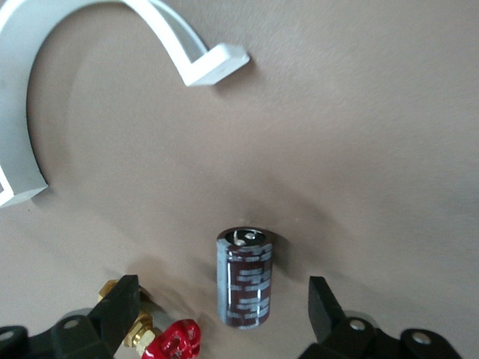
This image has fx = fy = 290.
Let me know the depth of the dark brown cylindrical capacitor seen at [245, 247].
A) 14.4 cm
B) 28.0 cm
A) 14.4 cm
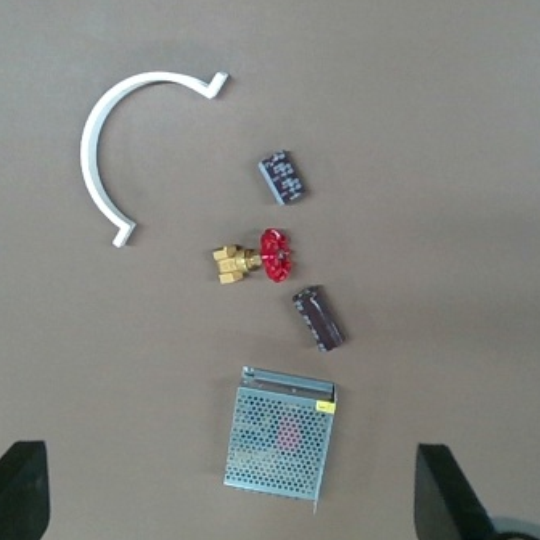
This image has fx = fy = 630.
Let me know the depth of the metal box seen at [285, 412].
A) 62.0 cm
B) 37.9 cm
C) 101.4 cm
A) 62.0 cm
